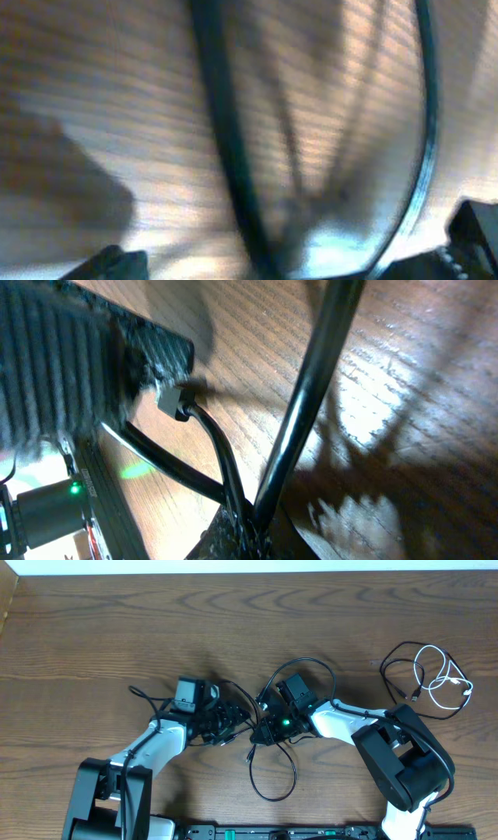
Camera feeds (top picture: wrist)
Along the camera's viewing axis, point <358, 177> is 16.2 cm out.
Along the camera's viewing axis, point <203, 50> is 9.6 cm out.
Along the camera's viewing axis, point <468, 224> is 14.3 cm out.
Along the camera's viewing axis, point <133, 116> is 9.3 cm out.
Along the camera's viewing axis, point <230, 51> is 10.1 cm out.
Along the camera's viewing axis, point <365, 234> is 18.9 cm out.
